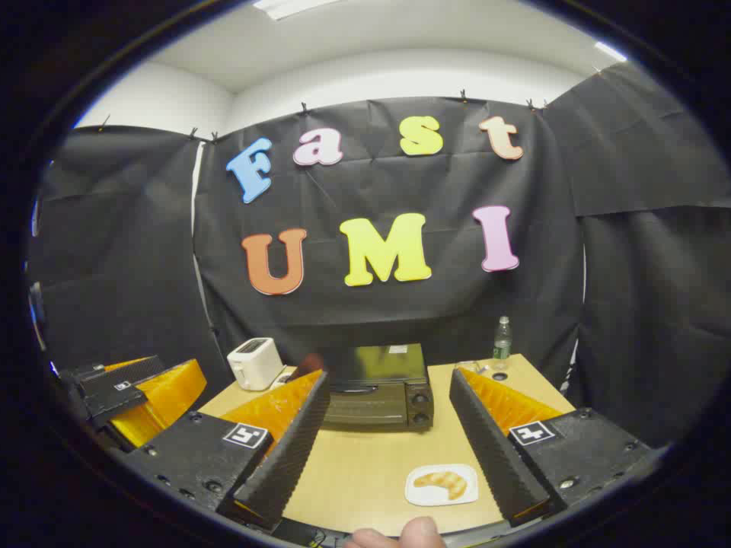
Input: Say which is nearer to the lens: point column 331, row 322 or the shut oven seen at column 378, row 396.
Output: shut oven seen at column 378, row 396
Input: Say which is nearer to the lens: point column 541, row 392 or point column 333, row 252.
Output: point column 541, row 392
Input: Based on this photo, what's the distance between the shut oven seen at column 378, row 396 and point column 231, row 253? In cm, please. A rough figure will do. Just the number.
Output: 87
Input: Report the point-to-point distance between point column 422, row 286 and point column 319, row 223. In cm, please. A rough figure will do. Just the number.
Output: 51
